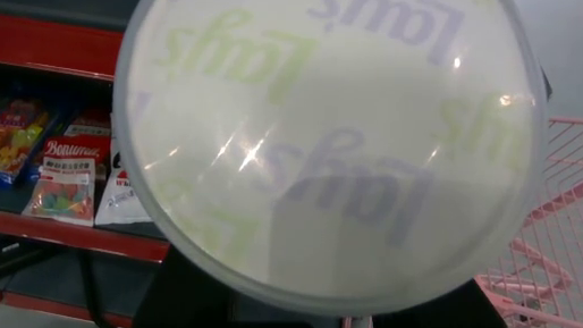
* **range to point (79, 192):** 0.636 m
* **range to point (95, 168):** 0.655 m
* **range to point (50, 240):** 0.631 m
* **range to point (6, 150):** 0.659 m
* **range to point (106, 168):** 0.667 m
